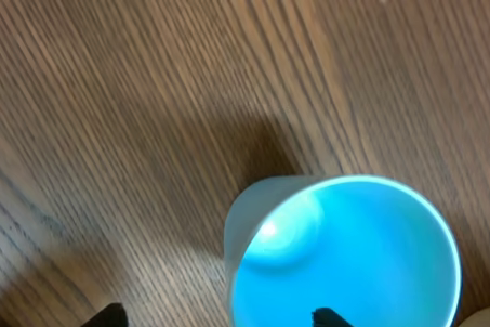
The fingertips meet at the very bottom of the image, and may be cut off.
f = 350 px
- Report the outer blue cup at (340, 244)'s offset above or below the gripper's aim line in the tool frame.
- 2.7 centimetres down.
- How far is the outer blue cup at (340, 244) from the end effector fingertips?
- Roughly 10.1 centimetres.
